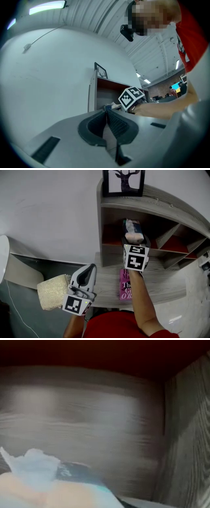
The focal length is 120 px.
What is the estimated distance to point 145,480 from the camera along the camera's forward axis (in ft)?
0.653

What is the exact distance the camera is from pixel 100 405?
0.193m

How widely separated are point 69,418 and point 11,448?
0.340 feet

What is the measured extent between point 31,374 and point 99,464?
0.589 ft

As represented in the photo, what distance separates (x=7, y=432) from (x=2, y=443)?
20 millimetres

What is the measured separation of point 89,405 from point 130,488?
0.143 metres

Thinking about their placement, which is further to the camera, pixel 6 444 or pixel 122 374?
pixel 122 374

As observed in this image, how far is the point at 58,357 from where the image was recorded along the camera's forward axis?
0.552 ft

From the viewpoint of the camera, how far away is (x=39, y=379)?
172 millimetres

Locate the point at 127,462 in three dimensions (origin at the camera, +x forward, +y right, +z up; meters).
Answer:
(0.194, 0.036, -0.057)

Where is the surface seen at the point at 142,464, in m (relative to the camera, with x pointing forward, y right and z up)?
(0.200, 0.062, -0.061)

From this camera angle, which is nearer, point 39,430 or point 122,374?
point 39,430

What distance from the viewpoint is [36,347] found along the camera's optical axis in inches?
5.57

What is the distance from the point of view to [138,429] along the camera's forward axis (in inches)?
8.05

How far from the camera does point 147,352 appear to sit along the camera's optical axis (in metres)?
0.162

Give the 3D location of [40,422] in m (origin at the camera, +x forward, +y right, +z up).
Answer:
(0.165, -0.094, 0.003)

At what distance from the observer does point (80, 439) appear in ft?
0.587

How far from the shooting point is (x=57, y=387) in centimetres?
17.8

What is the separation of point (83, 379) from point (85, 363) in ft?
0.085

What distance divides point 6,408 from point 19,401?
26 millimetres
